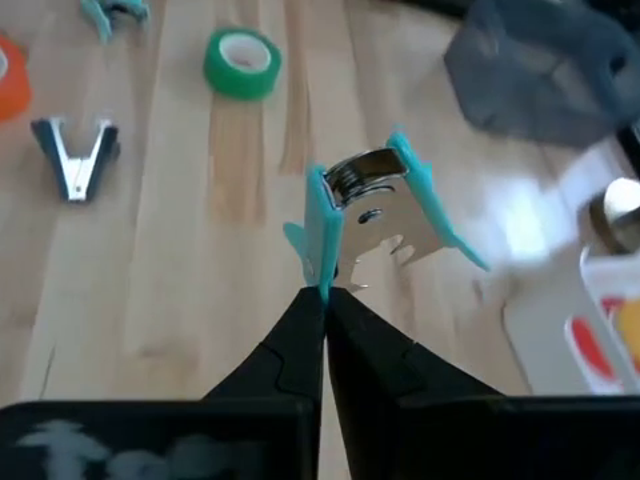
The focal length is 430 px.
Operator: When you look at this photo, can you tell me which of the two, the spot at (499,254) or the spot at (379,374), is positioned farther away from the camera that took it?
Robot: spot at (499,254)
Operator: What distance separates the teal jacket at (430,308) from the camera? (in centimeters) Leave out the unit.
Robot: teal jacket not found
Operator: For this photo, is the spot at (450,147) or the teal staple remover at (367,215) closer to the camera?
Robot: teal staple remover at (367,215)
